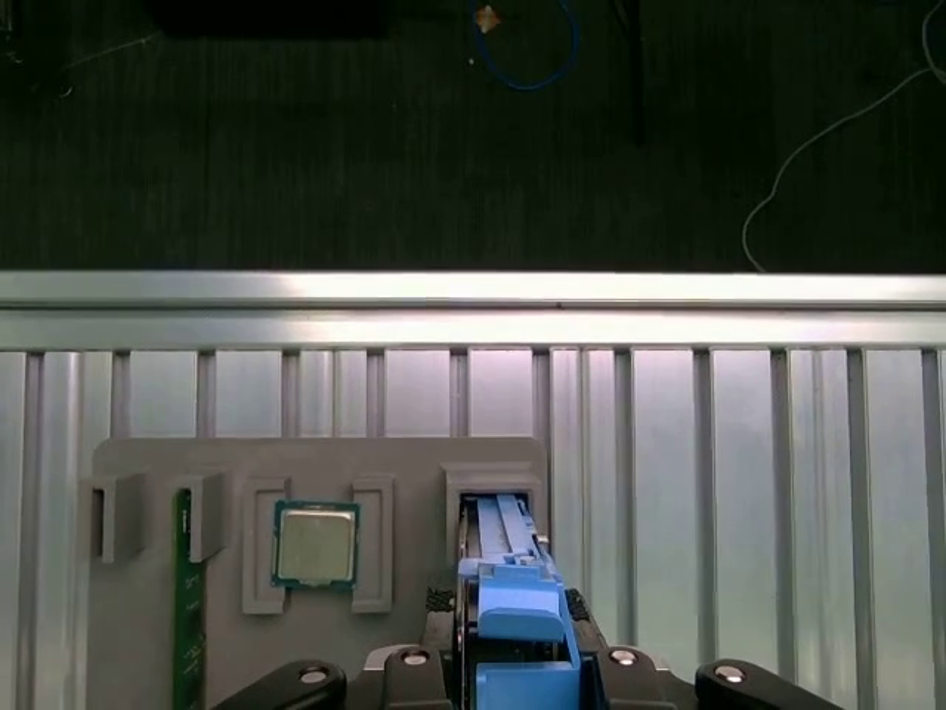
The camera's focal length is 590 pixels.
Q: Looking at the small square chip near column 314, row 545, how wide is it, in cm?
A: Close to 3.6 cm.
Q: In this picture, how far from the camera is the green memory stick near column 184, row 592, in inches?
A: Roughly 9.5 in.
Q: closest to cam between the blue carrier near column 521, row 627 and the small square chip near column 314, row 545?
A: Should be the blue carrier.
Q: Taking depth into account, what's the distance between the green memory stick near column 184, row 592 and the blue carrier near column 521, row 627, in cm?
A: My estimate is 18.4 cm.
